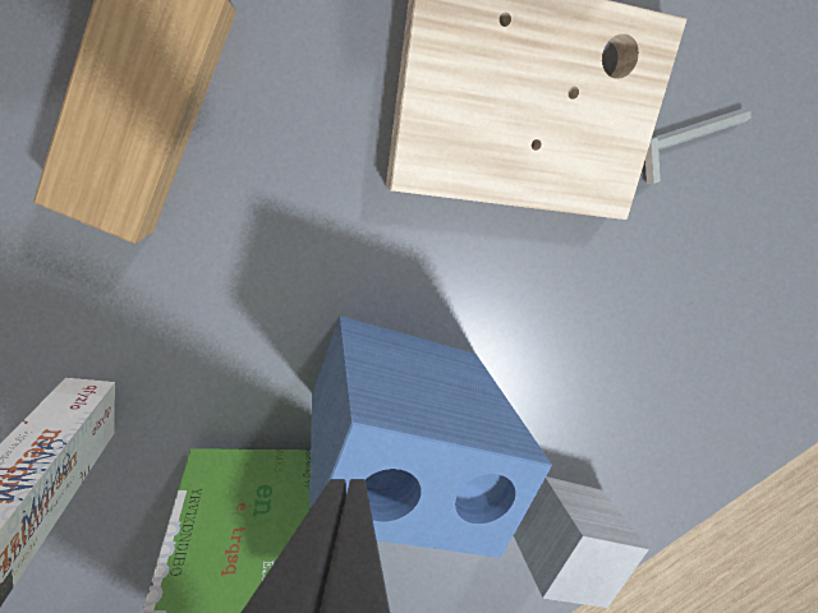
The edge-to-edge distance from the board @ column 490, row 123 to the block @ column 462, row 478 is 2.2 inches.
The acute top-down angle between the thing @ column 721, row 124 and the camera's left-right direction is 16°.
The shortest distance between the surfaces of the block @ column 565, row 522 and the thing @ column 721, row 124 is 6.1 inches.
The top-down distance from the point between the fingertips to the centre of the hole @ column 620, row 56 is 5.6 inches.
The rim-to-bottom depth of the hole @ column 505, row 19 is 0.3 inches.
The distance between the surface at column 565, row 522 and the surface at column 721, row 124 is 7.5 inches.
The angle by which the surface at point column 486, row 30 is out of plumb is 90°.
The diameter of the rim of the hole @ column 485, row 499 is 0.8 inches.
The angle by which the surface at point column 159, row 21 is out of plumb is 90°.
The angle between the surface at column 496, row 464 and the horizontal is 0°.
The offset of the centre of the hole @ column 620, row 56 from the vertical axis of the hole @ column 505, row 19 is 1.8 inches.
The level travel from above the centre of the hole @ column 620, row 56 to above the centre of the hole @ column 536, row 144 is 1.6 inches.
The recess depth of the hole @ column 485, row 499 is 0.3 inches.
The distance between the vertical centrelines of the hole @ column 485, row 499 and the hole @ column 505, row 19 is 5.6 inches.
